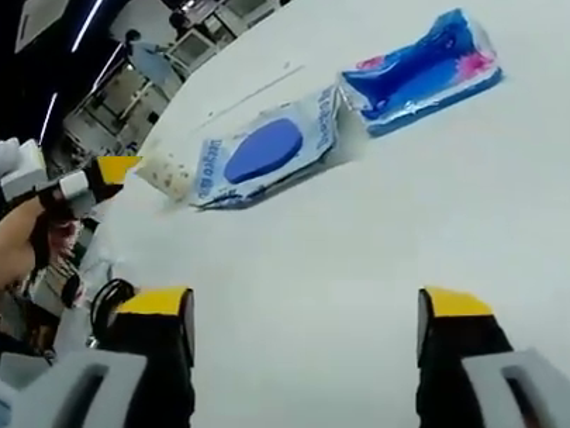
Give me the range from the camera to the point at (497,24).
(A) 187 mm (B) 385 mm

(A) 187 mm

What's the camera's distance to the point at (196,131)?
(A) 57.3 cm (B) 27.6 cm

(A) 57.3 cm

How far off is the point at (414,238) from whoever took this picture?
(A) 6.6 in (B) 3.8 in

(A) 6.6 in

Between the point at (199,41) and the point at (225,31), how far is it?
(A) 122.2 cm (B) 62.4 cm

(B) 62.4 cm

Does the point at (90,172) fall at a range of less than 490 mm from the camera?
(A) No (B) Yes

(B) Yes

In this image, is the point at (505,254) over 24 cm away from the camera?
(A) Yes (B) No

(B) No

